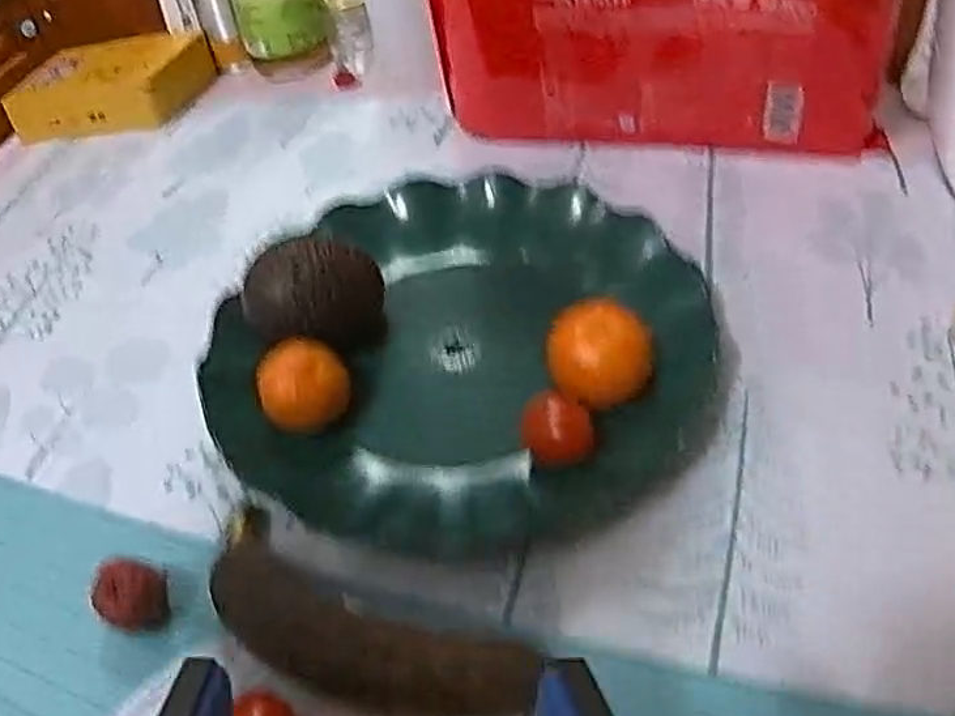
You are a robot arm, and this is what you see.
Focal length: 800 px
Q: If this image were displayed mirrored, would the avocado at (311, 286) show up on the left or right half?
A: Right.
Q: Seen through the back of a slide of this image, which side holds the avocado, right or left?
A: Right.
